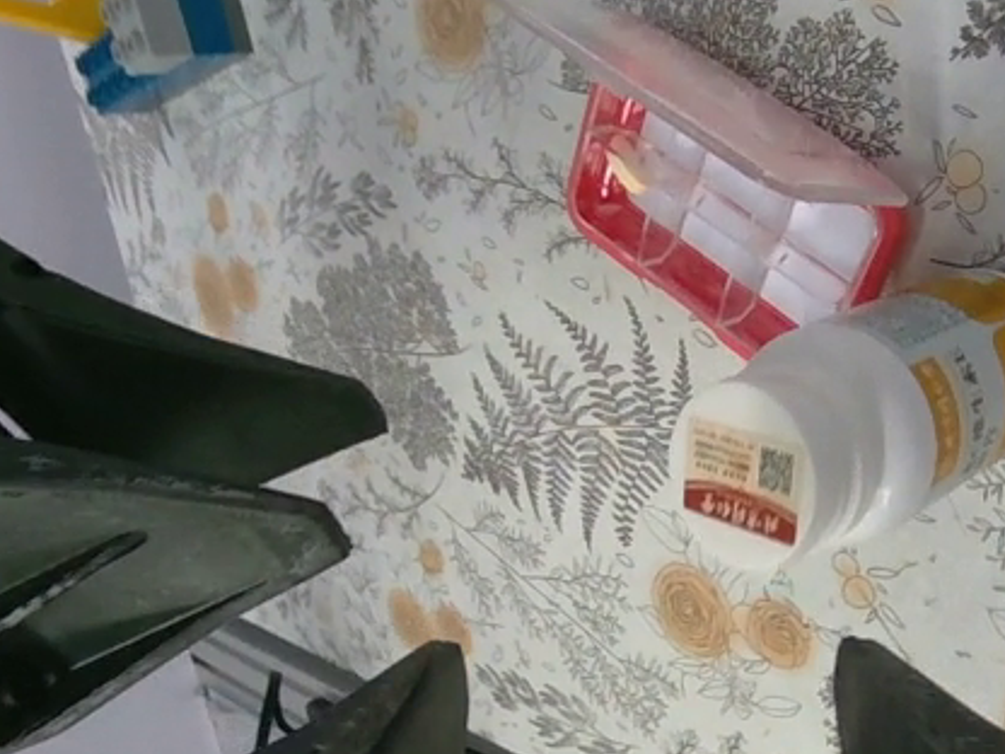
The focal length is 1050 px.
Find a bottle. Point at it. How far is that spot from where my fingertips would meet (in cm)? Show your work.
Where the fingertips would meet: at (649, 655), depth ≈ 14.9 cm
Bottle: at (882, 399), depth ≈ 21.3 cm
Ahead = object depth - fingertip depth = 21.3 - 14.9 = 6.4 cm
Right of the fingertips ≈ 4.7 cm
Down from the fingertips ≈ -4.4 cm
Total distance = √(ahead² + right² + down²) = √(6.4² + 4.7² + (-4.4)²) = 9.1 cm
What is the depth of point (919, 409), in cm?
21.7
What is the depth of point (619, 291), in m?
0.37
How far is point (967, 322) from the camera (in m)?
0.24
